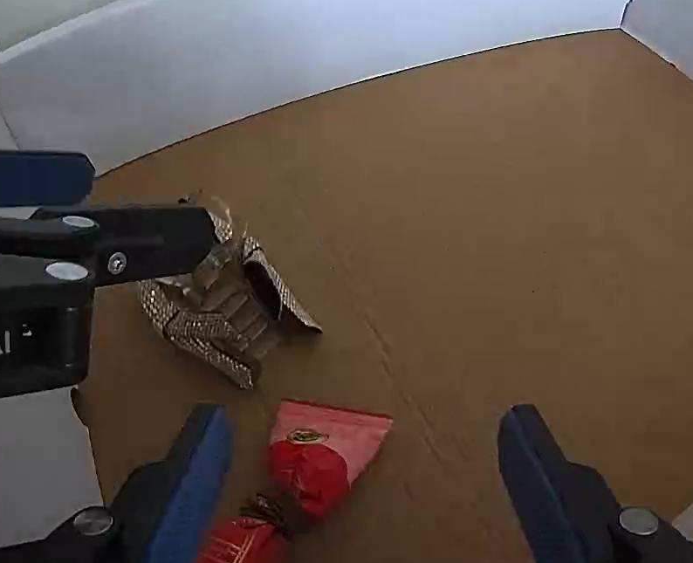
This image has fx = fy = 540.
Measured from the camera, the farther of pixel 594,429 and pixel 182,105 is pixel 182,105.
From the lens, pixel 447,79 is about 32.9 centimetres away.
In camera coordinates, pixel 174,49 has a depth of 26.4 centimetres.
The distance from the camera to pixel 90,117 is 27.1 centimetres.
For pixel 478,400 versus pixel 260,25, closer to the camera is pixel 478,400.
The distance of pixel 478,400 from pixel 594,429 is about 5.0 centimetres.
